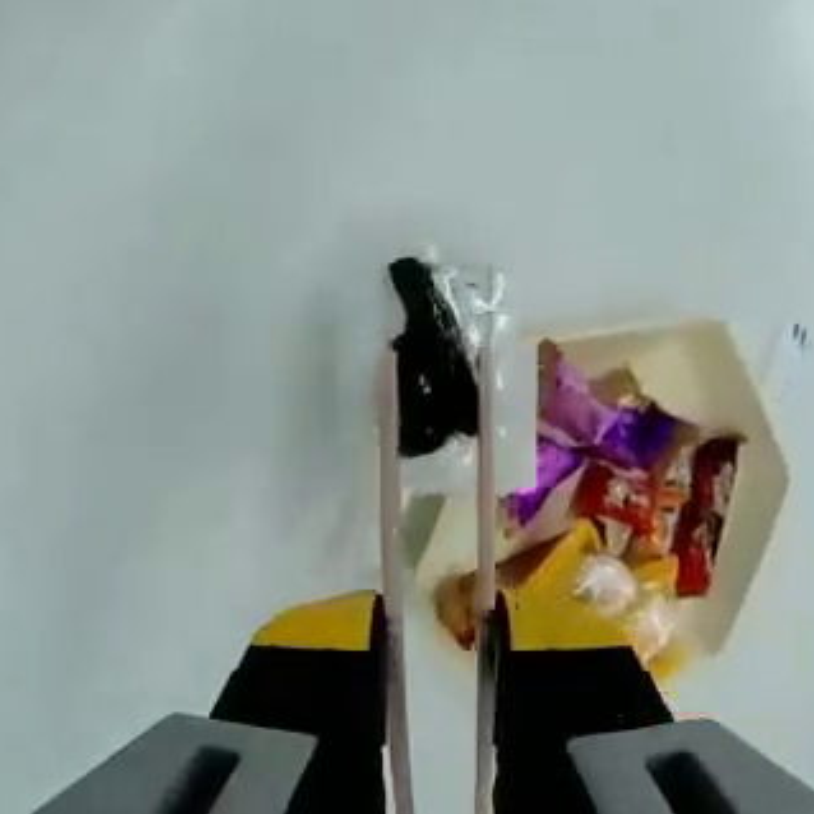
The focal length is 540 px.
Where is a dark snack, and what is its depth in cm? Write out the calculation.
Pixel: (437, 381)
Edges: (430, 270), (440, 445)
Size in pixels = sqrt((440 - 430)^2 + (445 - 270)^2) = 175 px
Physical size ≈ 4.6 cm
Distance = focal length * physical size / size in pixels = 540 * 4.6 / 175 = 14.2 cm
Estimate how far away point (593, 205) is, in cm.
25.0
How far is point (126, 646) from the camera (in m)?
0.181
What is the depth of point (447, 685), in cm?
22.6
